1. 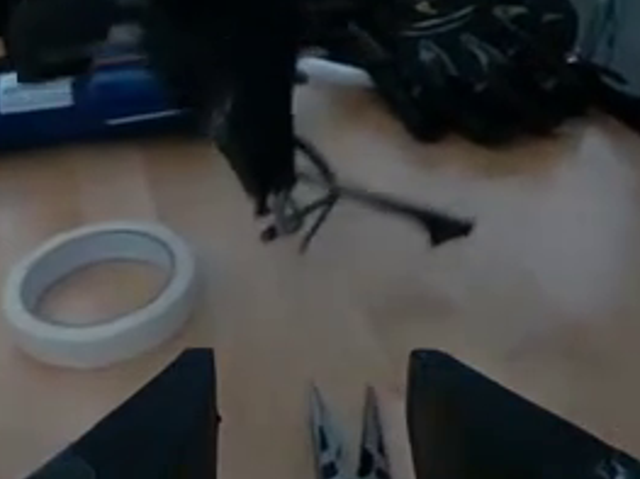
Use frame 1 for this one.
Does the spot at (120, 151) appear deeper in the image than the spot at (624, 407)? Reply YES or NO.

YES

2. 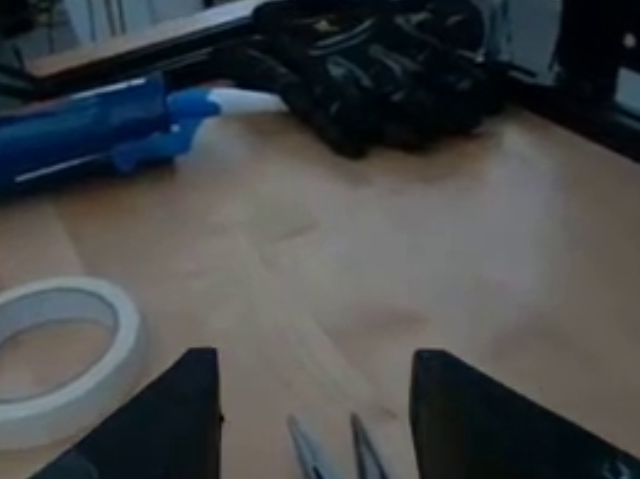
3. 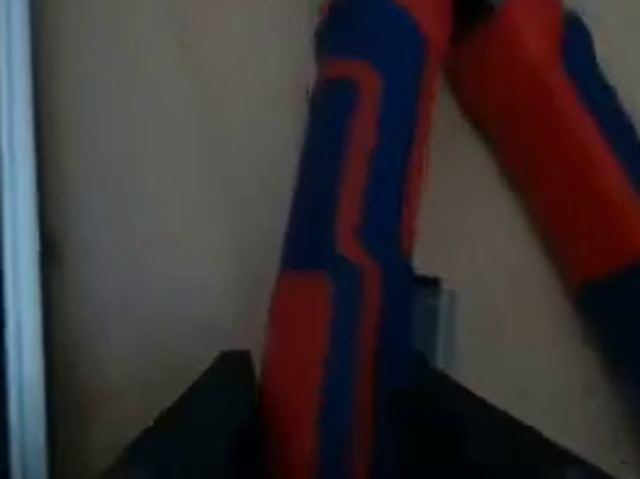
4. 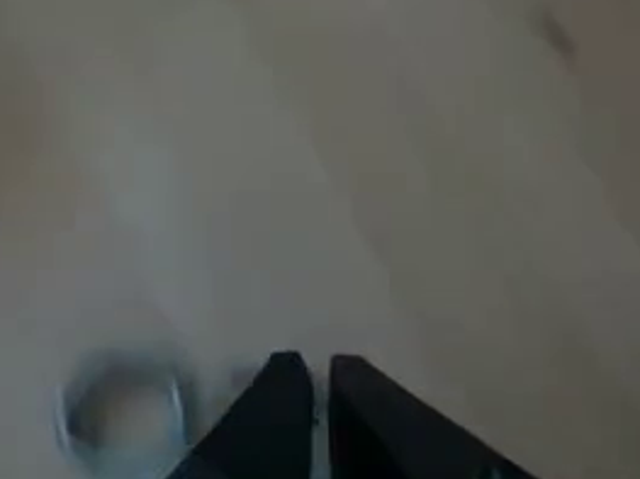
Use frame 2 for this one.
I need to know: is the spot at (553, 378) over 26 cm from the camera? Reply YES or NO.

YES

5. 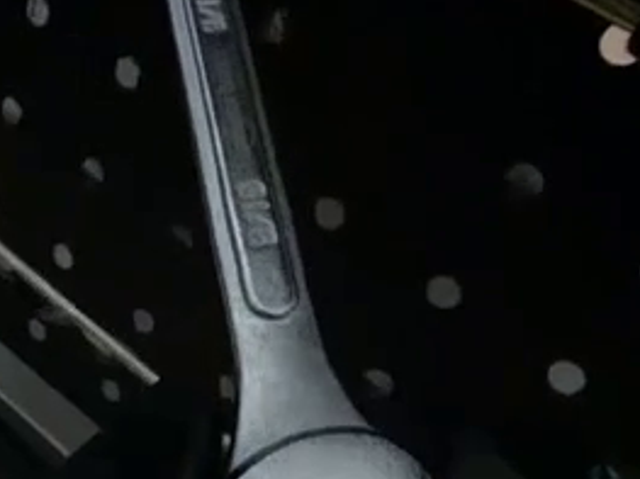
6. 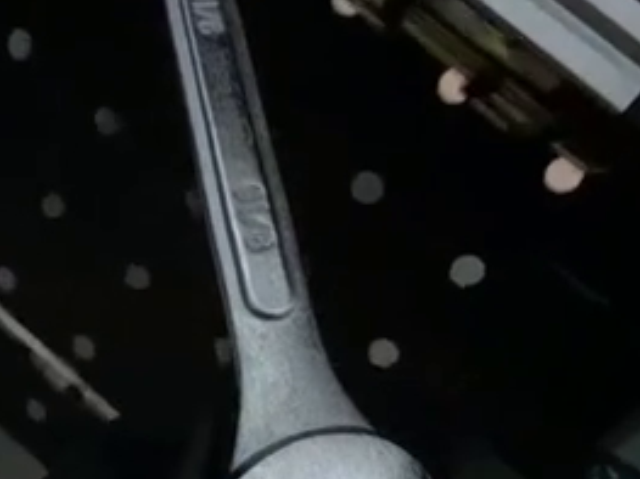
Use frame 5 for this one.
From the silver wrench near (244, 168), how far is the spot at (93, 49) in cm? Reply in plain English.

Measured in 3D, the distance from the silver wrench near (244, 168) to the spot at (93, 49) is 11.9 cm.

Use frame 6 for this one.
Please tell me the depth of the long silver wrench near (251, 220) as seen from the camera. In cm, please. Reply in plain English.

The estimated depth of the long silver wrench near (251, 220) from the camera is 10.2 cm.

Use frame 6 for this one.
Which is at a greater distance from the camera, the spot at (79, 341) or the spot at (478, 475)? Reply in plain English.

Between the spot at (478, 475) and the spot at (79, 341), the one that lies farther from the camera is the spot at (79, 341).

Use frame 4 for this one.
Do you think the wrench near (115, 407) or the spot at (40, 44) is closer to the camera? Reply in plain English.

For the wrench near (115, 407) versus the spot at (40, 44), closer to the camera is the wrench near (115, 407).

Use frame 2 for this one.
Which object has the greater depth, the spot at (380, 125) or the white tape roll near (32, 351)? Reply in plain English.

Given the spot at (380, 125) and the white tape roll near (32, 351), the farther one from the lens is the spot at (380, 125).

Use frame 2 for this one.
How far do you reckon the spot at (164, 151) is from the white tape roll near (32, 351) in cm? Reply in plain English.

Between the spot at (164, 151) and the white tape roll near (32, 351), the distance is 17.8 cm.

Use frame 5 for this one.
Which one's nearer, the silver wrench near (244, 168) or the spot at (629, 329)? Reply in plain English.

Between the spot at (629, 329) and the silver wrench near (244, 168), the nearer to the camera turns out to be the silver wrench near (244, 168).

